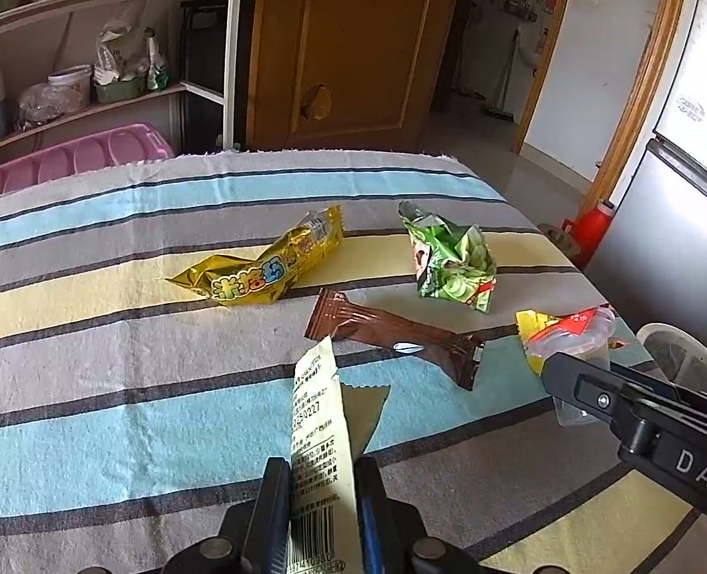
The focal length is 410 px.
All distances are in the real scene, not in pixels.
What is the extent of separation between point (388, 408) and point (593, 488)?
0.112 meters

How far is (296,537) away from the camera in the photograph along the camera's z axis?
0.094 meters

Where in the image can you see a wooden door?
(363, 17)

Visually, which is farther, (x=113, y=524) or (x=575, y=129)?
(x=575, y=129)

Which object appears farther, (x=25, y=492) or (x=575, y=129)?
(x=575, y=129)

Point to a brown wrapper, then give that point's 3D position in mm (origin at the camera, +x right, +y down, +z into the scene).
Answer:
[396,340], at (21, 25, 192)

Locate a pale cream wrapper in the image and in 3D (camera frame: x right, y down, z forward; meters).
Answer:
(320, 450), at (-0.009, 0.045, 0.106)

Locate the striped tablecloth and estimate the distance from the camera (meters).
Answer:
(29, 377), 0.149 meters

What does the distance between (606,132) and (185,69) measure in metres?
2.119

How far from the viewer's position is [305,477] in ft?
0.341

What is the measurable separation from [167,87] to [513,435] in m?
1.231

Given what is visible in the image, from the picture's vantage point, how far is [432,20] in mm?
1263

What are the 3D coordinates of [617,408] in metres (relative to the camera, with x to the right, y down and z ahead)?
(0.097, 0.039, 0.121)

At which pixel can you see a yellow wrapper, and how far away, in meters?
[263,270], 0.199 meters

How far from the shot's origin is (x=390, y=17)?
115.7 centimetres

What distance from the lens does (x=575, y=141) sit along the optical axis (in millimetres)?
2096

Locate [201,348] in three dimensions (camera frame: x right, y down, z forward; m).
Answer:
(-0.071, 0.027, 0.183)

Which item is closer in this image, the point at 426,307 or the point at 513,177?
the point at 426,307

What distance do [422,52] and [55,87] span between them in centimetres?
120.0

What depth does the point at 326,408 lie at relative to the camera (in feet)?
0.375

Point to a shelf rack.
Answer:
(42,9)

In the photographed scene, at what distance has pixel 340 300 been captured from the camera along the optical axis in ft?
0.656

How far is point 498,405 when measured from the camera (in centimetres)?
18.7
